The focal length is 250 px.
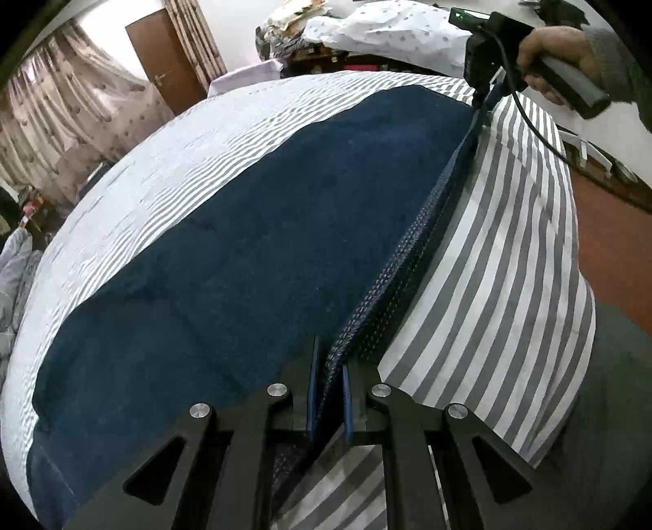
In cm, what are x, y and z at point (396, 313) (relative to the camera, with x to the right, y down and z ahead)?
(4.1, 2.1, 13.8)

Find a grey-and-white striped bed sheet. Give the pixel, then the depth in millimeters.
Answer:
(509, 265), 141 millimeters

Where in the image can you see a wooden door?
[163, 53]

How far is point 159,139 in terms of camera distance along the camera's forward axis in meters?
0.718

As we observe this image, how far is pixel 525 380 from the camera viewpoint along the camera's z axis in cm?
10.3

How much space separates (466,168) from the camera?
0.193 metres

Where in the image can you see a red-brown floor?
(611, 244)

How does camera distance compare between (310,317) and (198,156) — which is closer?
(310,317)

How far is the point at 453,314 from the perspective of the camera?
138 mm

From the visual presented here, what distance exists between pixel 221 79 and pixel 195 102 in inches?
41.68

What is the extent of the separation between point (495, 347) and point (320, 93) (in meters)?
0.565

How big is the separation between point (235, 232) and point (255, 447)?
0.559 feet

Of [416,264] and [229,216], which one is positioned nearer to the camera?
[416,264]

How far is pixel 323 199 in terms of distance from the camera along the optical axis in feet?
0.629

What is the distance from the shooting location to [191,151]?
0.422 m

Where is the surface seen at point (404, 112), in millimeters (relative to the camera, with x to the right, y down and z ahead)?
(98, -204, 253)

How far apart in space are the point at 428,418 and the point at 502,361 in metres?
0.090

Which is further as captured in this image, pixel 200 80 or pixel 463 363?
pixel 200 80

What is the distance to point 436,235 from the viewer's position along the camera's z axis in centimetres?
16.0

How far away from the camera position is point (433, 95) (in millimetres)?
282
